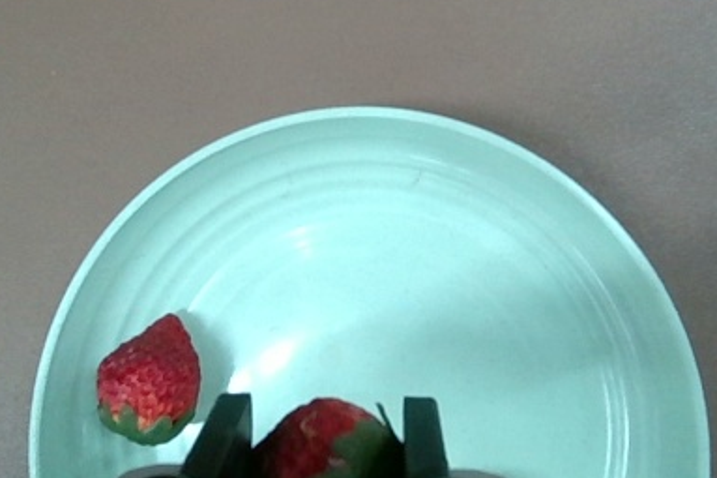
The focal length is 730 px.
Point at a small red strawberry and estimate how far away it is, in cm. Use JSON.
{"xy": [146, 379], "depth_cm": 21.4}
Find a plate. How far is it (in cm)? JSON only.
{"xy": [367, 255], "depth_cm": 23.7}
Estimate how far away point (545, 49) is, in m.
0.243
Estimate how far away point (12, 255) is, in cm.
25.2
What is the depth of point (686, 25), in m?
0.240
